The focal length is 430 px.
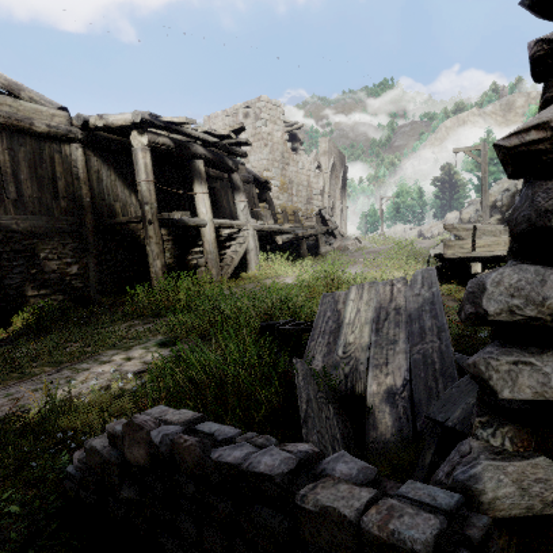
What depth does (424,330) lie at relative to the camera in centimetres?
396

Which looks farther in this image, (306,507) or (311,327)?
(311,327)

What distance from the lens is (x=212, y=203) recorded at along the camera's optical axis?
59.5 feet

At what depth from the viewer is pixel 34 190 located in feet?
36.6

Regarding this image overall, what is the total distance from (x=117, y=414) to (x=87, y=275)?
29.0ft

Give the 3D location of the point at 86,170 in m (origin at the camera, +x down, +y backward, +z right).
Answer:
(-2.94, -12.42, -5.19)

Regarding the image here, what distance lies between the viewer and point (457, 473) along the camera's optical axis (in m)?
1.29

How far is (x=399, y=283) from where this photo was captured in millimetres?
4904

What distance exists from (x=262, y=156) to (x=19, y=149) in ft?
60.9

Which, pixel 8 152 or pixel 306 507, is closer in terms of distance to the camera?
pixel 306 507

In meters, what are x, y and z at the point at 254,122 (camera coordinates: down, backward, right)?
(-10.07, -28.52, -1.35)

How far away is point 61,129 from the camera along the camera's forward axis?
39.0ft

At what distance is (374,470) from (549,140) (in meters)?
1.15

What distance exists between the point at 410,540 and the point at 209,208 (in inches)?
509

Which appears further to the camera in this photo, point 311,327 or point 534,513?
point 311,327

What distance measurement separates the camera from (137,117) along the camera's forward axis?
11224mm

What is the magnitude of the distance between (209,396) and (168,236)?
12069 millimetres

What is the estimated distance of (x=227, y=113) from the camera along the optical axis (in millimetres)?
30237

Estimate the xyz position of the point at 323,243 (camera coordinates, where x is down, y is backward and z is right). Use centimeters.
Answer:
(-167, -2166, 242)

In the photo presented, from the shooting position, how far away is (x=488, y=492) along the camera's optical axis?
124cm

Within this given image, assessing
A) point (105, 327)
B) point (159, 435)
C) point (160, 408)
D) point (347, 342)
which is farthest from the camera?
point (105, 327)

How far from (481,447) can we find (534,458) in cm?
15

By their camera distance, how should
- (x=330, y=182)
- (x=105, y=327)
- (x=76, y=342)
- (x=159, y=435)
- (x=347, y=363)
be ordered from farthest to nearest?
(x=330, y=182), (x=105, y=327), (x=76, y=342), (x=347, y=363), (x=159, y=435)
